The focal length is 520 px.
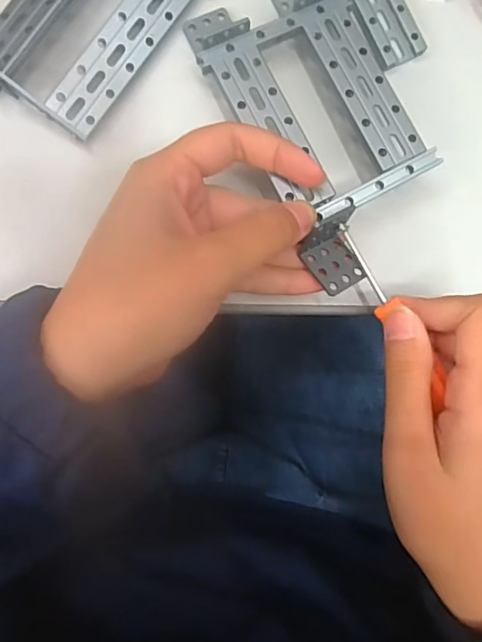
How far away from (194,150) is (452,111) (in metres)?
0.143

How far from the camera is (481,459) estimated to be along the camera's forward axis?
7.93 inches

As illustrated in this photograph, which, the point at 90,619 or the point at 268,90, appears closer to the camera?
the point at 268,90

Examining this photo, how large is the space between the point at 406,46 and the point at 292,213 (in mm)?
118

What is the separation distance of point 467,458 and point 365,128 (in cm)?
14.6

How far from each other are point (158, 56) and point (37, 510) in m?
0.206

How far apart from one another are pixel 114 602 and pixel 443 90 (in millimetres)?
314

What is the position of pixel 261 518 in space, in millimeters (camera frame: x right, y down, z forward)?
(15, 134, 376)

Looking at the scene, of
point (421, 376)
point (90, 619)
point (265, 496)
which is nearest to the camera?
point (421, 376)

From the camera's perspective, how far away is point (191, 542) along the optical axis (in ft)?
1.135

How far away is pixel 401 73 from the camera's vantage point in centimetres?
25.5

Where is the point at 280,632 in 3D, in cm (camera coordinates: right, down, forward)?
(2.1, 15.8, 28.7)

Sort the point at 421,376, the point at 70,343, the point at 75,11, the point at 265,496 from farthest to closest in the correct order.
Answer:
the point at 265,496, the point at 75,11, the point at 421,376, the point at 70,343

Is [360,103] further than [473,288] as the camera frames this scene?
No

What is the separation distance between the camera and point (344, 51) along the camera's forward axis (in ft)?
0.762

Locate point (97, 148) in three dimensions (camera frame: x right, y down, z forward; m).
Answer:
(-0.070, -0.085, 0.253)

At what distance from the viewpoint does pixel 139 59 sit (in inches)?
9.60

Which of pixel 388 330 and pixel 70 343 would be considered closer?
pixel 70 343

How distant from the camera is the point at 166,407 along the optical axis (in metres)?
0.418

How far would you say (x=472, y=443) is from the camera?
0.660 feet

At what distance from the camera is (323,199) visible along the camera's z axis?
0.754 ft

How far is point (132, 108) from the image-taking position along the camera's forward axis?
0.250m

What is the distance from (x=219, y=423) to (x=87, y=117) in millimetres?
257
